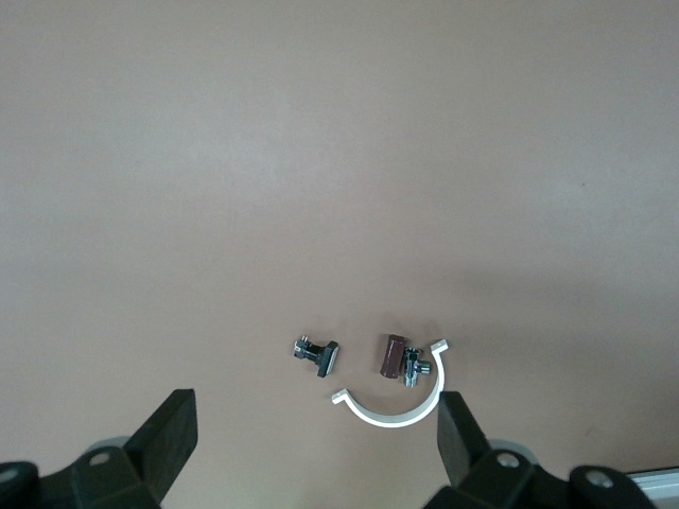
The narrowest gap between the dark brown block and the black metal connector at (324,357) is 7.0 cm.
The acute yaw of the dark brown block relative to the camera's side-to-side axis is 76 deg.
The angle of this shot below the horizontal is 82 deg.
